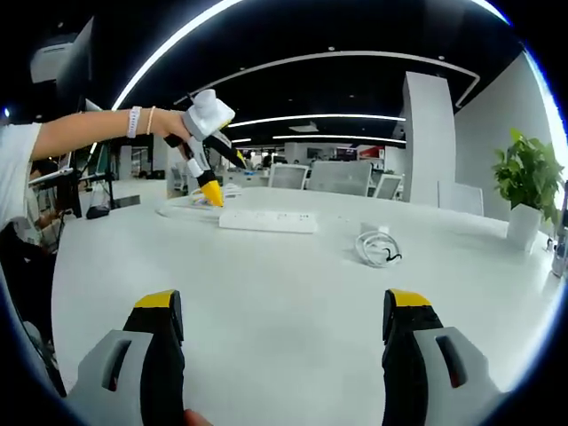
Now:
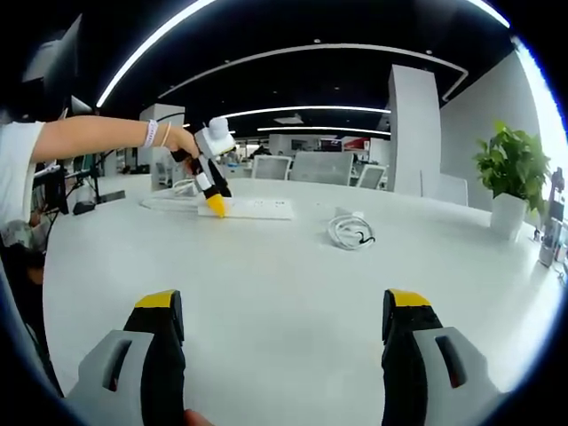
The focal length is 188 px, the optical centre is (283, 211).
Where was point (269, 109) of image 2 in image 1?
[284, 117]
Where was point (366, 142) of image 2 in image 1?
[380, 150]
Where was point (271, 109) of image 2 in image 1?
[286, 117]
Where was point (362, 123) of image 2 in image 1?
[377, 131]
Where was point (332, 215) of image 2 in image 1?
[357, 230]
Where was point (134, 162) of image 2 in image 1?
[149, 168]
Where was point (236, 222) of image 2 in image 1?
[257, 235]
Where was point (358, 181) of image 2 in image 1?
[376, 191]
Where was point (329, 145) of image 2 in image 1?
[345, 154]
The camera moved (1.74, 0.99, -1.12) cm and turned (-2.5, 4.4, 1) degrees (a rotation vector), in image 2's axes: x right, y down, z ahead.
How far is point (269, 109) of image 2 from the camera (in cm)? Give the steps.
Same point in image 1: (284, 117)
Lens distortion: too large to triangulate
Estimated depth ~ 414.3 cm
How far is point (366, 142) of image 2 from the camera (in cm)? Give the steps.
Same point in image 1: (380, 150)
Lens distortion: too large to triangulate
Estimated depth ~ 422.7 cm
